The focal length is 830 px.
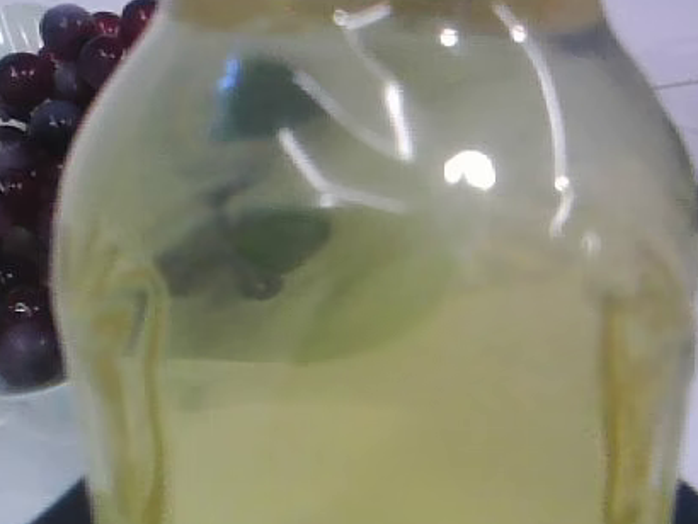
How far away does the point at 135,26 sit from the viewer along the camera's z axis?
28.5cm

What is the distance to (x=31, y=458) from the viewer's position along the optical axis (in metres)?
0.209

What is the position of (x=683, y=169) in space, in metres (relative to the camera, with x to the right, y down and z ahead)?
(0.144, -0.040, 0.358)

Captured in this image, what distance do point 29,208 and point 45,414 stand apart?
0.224 feet

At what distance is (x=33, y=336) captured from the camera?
0.727ft

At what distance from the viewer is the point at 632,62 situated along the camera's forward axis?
0.451 meters

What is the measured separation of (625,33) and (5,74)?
1.160 ft

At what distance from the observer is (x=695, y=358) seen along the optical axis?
0.252 metres

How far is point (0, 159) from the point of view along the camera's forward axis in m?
0.263

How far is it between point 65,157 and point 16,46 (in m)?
0.065

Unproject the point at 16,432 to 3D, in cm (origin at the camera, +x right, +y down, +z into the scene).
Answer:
(-8.5, 4.3, 21.7)

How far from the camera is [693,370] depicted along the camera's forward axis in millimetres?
246

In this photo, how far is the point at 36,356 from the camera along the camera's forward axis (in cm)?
22.0

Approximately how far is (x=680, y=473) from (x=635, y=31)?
34.7 centimetres

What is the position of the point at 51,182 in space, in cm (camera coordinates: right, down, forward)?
(-9.4, -2.5, 26.8)

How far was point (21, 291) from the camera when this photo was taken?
0.233m
